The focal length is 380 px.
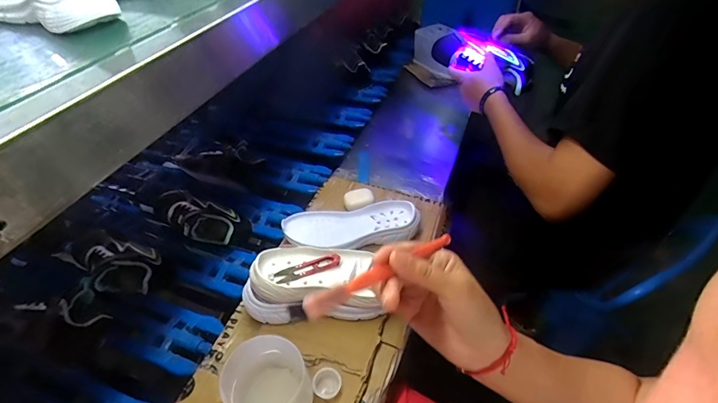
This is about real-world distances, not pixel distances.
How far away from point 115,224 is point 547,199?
0.822 m

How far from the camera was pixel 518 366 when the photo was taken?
1.009 feet

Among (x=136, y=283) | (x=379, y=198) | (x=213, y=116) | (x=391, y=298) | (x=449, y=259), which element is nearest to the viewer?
(x=391, y=298)

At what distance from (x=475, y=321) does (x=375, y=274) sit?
0.089 metres

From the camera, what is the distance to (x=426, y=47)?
1279mm

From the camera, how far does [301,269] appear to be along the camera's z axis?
56.5 cm

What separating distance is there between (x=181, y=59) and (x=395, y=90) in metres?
0.630

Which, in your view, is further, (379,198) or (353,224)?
(379,198)

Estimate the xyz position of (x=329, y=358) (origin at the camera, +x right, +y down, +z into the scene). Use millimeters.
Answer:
(-40, 215, 530)

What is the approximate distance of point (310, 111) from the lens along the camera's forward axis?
1283mm

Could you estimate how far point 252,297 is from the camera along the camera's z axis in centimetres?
54.1

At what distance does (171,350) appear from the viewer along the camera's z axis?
599 millimetres

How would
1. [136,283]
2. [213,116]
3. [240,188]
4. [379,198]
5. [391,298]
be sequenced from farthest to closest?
[213,116]
[240,188]
[379,198]
[136,283]
[391,298]

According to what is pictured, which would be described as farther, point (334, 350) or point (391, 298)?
point (334, 350)

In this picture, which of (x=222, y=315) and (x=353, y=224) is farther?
(x=222, y=315)

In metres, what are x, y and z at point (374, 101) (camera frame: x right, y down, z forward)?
(0.049, -0.321, 1.235)

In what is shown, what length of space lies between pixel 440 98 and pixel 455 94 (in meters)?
0.063

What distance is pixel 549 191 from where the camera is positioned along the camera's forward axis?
0.642 metres

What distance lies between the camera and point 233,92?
125.7cm

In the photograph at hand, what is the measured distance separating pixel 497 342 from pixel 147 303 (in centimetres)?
57.7

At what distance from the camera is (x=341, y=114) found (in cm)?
112.1

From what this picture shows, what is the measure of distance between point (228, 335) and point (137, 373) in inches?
6.95

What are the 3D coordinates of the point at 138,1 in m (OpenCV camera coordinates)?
(-0.331, -0.301, 0.572)
